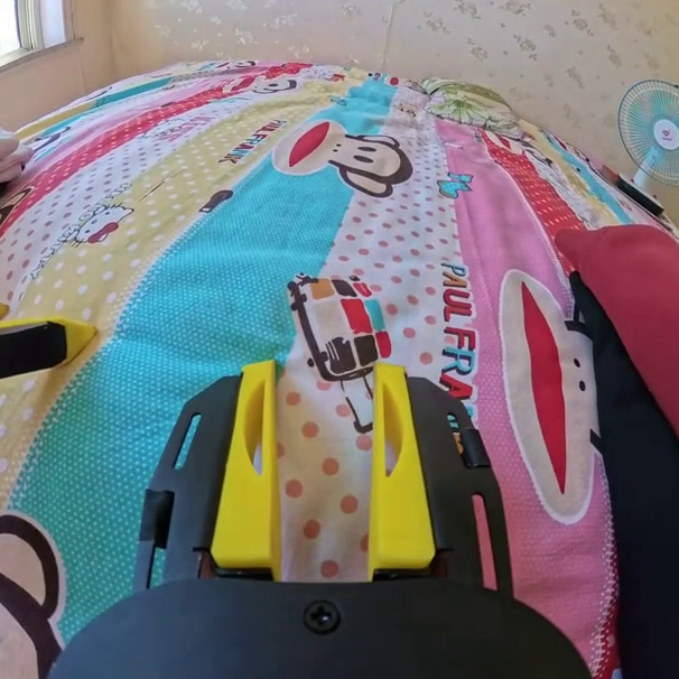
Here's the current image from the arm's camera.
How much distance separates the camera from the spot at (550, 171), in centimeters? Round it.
61 centimeters.
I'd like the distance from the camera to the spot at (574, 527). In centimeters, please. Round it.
14 centimeters.
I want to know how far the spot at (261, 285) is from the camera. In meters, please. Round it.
0.22 meters.
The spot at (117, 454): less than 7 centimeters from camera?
No.
